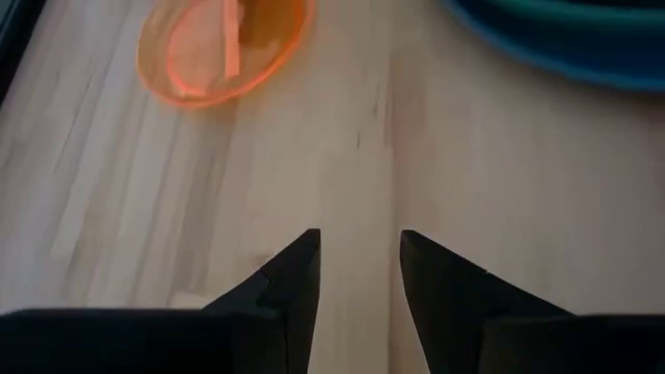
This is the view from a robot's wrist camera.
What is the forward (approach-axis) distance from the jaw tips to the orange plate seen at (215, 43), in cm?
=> Estimated 20.2 cm.
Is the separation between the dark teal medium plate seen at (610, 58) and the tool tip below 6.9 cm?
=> No
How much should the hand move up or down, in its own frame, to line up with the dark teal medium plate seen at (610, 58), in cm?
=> You'd move 6.0 cm up.
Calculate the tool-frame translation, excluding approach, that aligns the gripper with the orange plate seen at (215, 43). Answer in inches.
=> Shift 4.3 in left and 3.0 in up.
